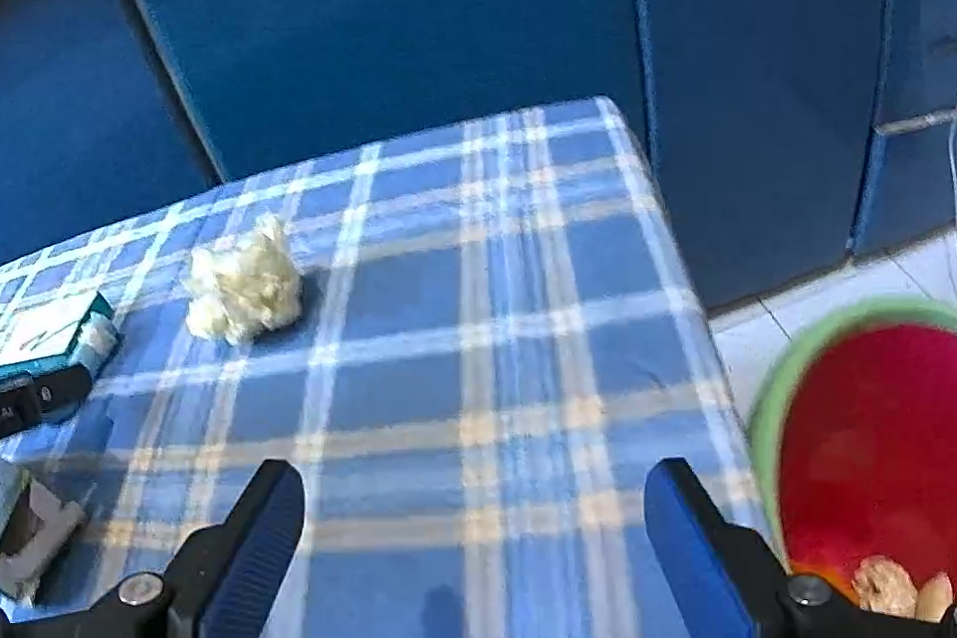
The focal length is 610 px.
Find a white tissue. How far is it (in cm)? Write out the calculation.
Location: (245, 291)
Edges: (223, 247), (261, 333)
Span in the image = sqrt((261 - 223)**2 + (333 - 247)**2) = 94 px
Physical span ~ 4.3 cm
Depth = focal length * physical span / span in the image = 610 * 4.3 / 94 = 27.9 cm
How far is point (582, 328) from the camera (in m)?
0.239
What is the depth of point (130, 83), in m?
0.495
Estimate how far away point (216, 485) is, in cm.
22.5
